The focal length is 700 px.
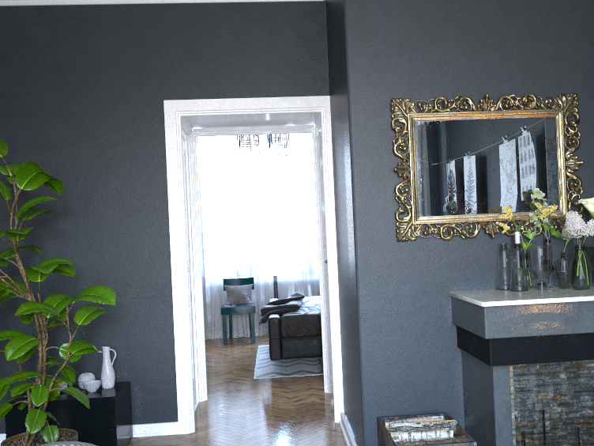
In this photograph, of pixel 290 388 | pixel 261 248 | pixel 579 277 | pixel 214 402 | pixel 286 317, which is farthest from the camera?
pixel 261 248

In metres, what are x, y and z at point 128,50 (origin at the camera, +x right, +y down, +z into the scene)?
(-1.15, -1.18, 4.88)

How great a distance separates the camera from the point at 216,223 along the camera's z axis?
9.42m

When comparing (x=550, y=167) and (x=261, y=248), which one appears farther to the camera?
(x=261, y=248)

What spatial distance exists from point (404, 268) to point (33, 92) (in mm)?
2832

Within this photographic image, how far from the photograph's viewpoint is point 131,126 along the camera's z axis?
4867 mm

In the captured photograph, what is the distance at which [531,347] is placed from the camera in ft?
10.5

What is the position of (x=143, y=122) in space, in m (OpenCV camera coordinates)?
(-1.05, -0.68, 4.87)

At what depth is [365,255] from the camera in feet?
12.3

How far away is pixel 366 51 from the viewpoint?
149 inches

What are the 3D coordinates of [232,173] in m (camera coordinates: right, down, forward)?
(-0.86, -0.66, 9.44)

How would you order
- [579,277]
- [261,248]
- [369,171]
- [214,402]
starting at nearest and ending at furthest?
[579,277]
[369,171]
[214,402]
[261,248]

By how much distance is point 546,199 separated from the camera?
372cm

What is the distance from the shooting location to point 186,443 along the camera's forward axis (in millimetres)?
4572

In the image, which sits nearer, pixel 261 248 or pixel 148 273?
pixel 148 273

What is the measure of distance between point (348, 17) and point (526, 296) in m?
1.75

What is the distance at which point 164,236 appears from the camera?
15.9 ft

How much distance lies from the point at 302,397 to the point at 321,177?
5.93 ft

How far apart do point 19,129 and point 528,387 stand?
12.0ft

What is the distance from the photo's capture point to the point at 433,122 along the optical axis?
12.4 ft

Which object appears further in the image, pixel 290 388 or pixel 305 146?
pixel 305 146

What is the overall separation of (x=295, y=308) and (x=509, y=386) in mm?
3829

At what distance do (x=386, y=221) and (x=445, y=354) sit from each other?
31.2 inches
